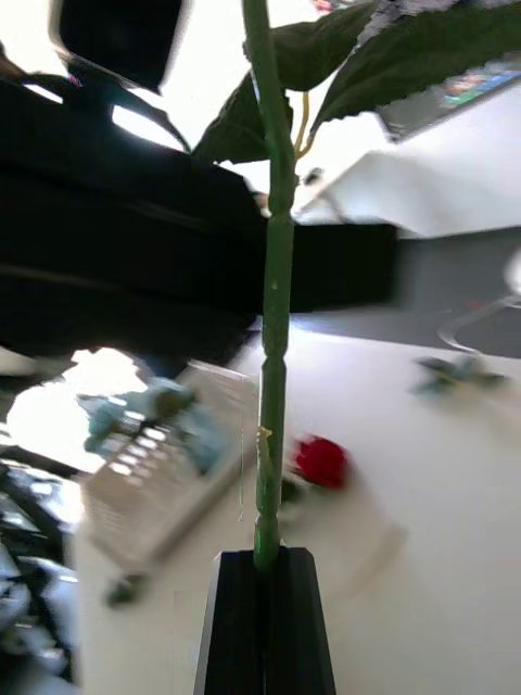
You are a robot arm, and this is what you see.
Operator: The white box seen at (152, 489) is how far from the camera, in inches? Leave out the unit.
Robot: 34.9
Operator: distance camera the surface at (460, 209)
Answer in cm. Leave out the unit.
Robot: 237.8
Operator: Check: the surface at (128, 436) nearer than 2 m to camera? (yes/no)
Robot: yes
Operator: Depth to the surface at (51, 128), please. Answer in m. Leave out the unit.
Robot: 0.108
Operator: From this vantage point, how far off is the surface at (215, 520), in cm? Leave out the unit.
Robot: 69.6
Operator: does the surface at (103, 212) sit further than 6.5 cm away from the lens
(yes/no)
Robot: yes
